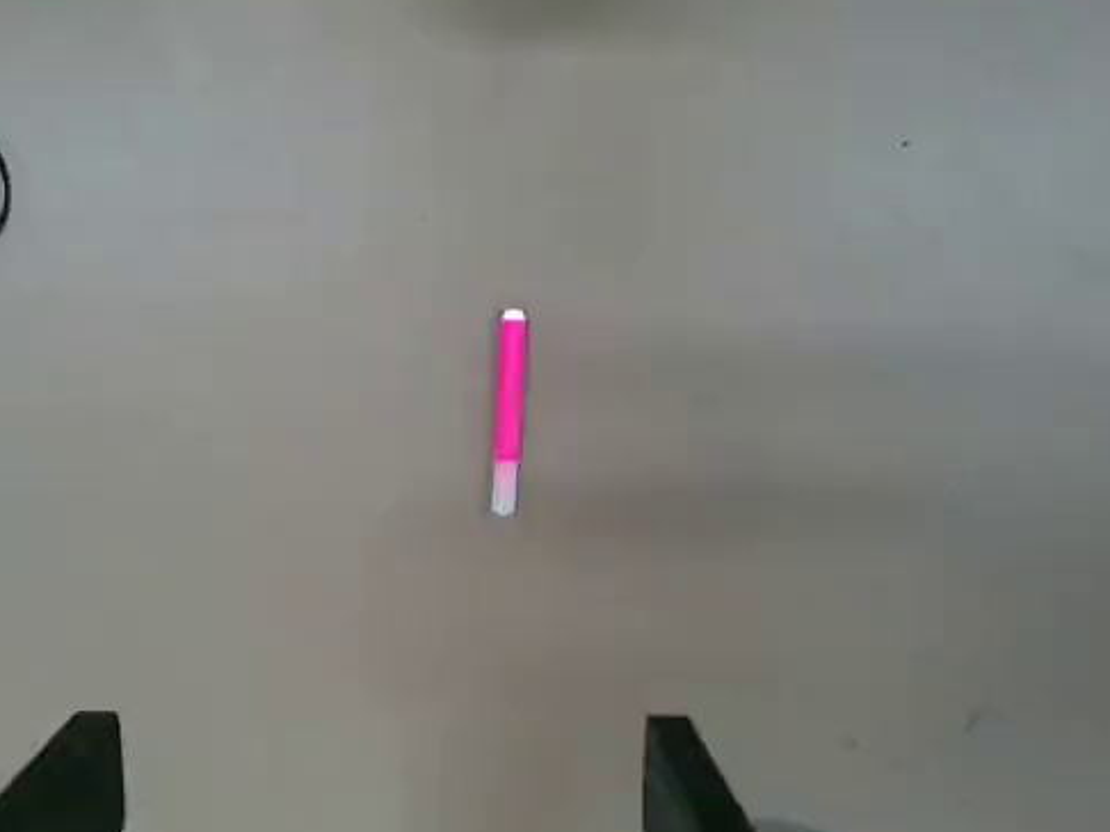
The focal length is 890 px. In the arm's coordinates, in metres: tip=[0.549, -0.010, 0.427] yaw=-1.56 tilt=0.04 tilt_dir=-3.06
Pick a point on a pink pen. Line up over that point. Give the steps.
Pink pen: pixel (512, 408)
Where the gripper would land: (431, 406)
Error right in the picture: about 0.052 m
Error up in the picture: about -0.001 m
Picture right, in the arm's axes = (cos(yaw), sin(yaw)) = (cos(-1.56), sin(-1.56)) = (0.011, -1.000)
Picture up, in the arm's axes = (-sin(yaw), cos(yaw)) = (1.000, 0.011)
Move = error right * picture right + error up * picture up = 0.052 * (0.011, -1.000) + (-0.001) * (1.000, 0.011) = (0.000, -0.052) m
New position = tip + move = (0.549, -0.010) + (0.000, -0.052) = (0.549, -0.062) m
Length of the move = sqrt(0.000^2 + (-0.052)^2) = 0.052 m
Lined up already (within 0.02 m)? 0.052 >= 0.02, so no
